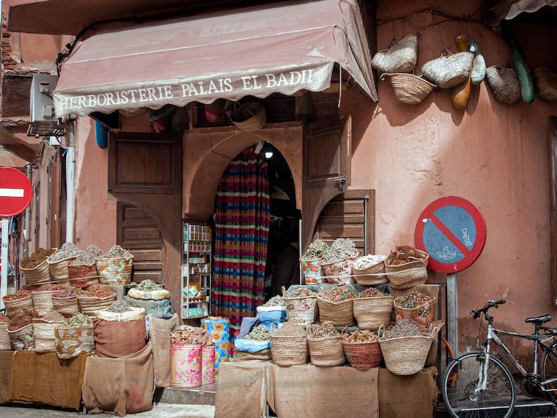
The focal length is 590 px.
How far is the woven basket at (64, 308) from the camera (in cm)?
705.5
